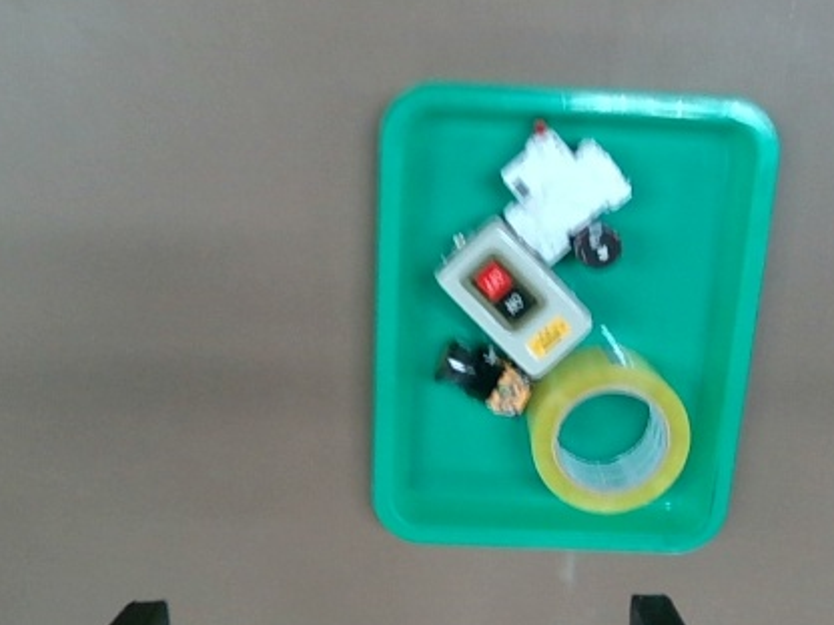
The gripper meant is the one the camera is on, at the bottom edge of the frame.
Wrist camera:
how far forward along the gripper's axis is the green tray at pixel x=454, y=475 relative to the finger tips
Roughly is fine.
roughly 43cm
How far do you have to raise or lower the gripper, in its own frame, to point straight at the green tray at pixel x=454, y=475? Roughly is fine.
down: 10cm
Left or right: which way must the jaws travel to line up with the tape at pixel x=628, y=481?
right
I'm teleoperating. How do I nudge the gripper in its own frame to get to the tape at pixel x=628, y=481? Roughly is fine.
right: 14cm; down: 9cm; forward: 39cm
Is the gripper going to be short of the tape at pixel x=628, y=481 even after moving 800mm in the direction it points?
no
